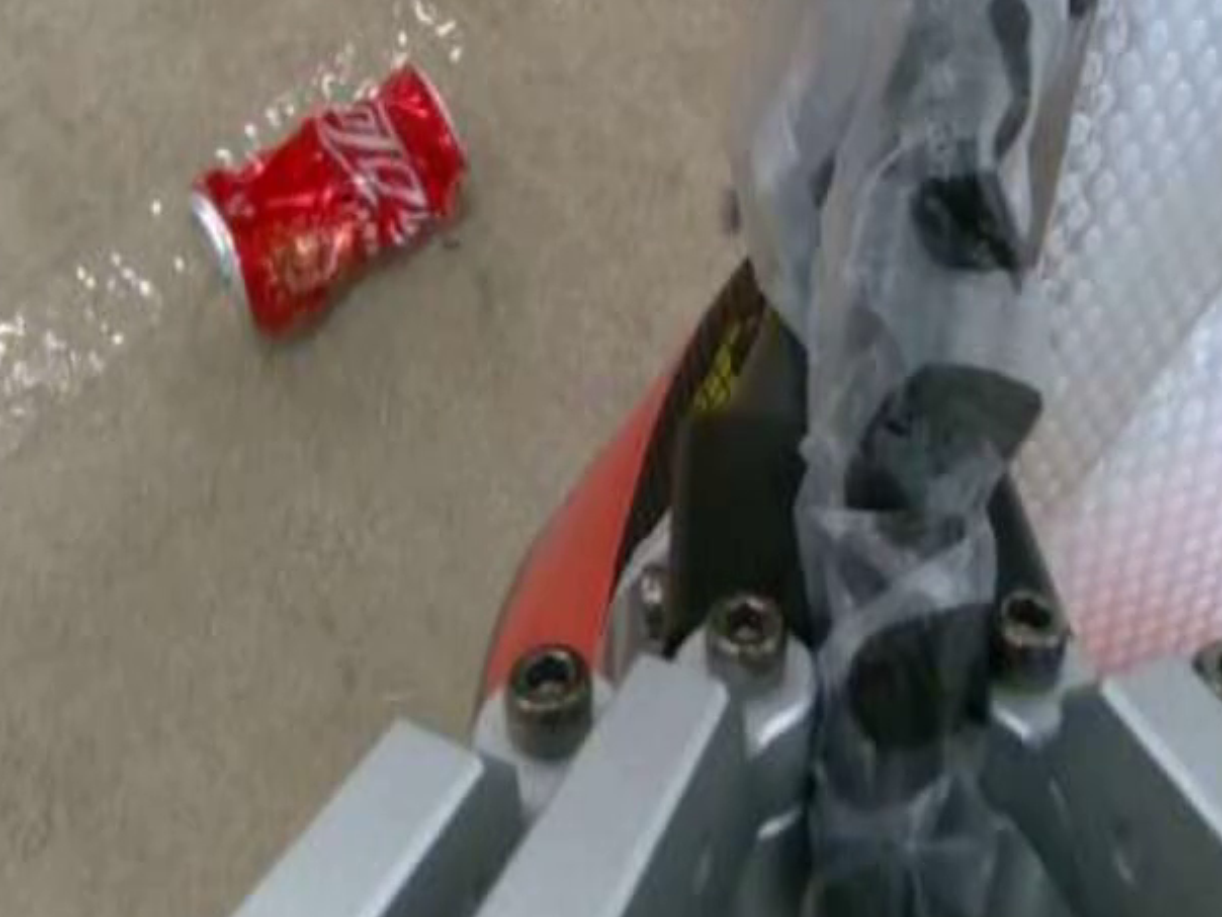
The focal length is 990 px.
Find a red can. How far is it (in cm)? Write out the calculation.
Position in the image: (330, 193)
Edge pixels: (226, 265), (455, 139)
Size in pixels = √((455 − 226)² + (265 − 139)²) = 261 px
Actual size ≈ 11.8 cm
Depth = focal length × actual size ÷ size in pixels = 990 × 11.8 ÷ 261 = 44.8 cm
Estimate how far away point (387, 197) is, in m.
0.504
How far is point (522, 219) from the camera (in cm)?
55.3
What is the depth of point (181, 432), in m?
0.464
